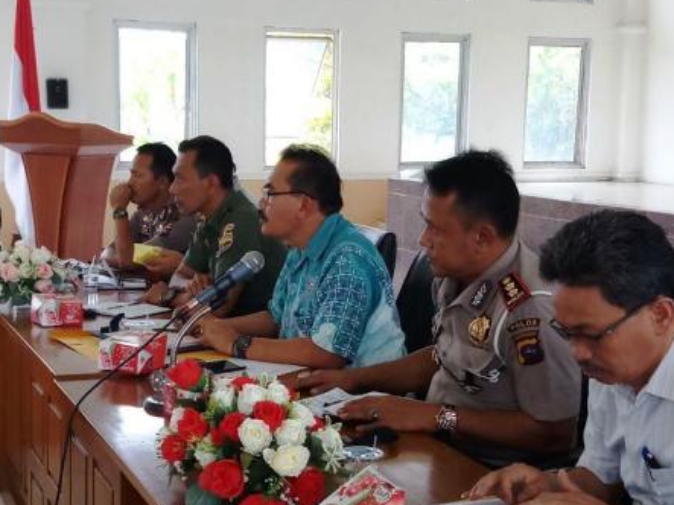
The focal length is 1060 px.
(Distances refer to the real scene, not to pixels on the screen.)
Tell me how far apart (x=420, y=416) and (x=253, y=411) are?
67cm

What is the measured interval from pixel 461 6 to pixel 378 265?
686 centimetres

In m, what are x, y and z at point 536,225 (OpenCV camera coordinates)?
(1.21, -0.16, 6.50)

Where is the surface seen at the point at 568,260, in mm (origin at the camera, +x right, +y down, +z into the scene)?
(344, 13, 1589)

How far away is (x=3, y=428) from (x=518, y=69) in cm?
678

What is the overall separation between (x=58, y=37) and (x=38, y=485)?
204 inches

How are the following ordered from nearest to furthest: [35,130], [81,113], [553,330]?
[553,330], [35,130], [81,113]

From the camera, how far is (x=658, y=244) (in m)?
1.58

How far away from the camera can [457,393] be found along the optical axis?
7.75 ft

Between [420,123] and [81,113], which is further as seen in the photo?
[420,123]

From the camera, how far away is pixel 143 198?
4.39m

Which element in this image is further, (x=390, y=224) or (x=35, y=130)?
(x=390, y=224)

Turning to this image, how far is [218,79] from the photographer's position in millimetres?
8270

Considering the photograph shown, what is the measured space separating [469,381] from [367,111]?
264 inches

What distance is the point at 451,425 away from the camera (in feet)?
7.10

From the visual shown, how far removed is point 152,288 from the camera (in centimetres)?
358

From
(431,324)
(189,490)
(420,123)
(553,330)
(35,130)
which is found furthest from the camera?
(420,123)

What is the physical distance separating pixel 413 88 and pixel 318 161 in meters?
6.51

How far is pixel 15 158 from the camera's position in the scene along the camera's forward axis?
5.30 m

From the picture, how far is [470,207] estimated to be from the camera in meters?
2.28

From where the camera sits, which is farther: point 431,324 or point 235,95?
point 235,95

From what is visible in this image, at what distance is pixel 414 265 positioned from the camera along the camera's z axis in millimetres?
3056

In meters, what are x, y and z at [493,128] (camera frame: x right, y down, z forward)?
(1.38, -1.10, 9.43)
